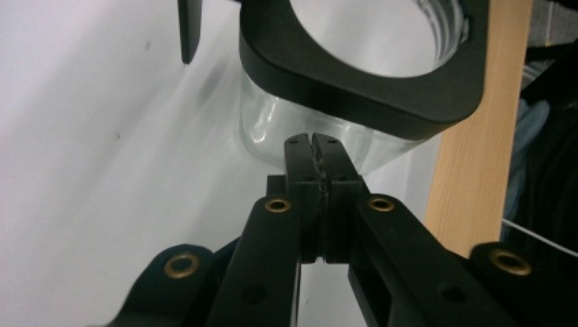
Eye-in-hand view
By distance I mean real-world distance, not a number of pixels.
Distance from the spot at pixel (217, 192) to the spot at pixel (473, 165)? Answer: About 0.162 metres
Between the spot at pixel (30, 222) and the spot at pixel (254, 25), what's the distance? Answer: About 0.128 metres
distance from camera to the spot at pixel (30, 222)? Answer: About 0.126 metres
How much distance lies between the spot at pixel (30, 15) and the spot at pixel (372, 45), point to point? Answer: About 0.193 metres
What's the extra depth of the spot at pixel (217, 192) beyond the spot at pixel (254, 25)? Answer: About 0.065 metres
